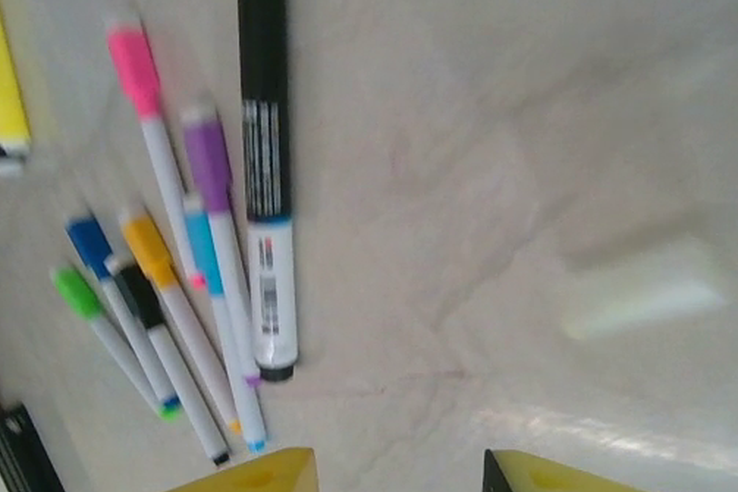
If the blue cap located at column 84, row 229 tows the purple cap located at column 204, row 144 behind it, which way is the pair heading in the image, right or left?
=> left
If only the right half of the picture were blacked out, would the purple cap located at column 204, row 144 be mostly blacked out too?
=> no
